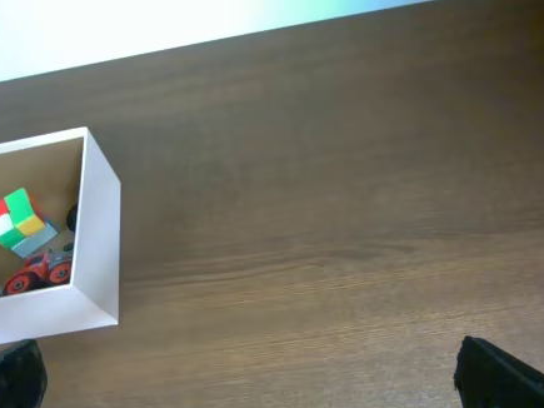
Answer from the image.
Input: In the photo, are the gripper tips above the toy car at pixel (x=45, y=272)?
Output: no
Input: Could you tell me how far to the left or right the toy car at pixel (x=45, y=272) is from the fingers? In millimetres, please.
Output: left: 198 millimetres
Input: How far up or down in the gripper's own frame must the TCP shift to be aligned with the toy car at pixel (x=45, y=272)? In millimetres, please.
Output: down: 152 millimetres
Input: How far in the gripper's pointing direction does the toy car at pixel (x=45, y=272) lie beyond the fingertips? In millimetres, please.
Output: about 273 millimetres
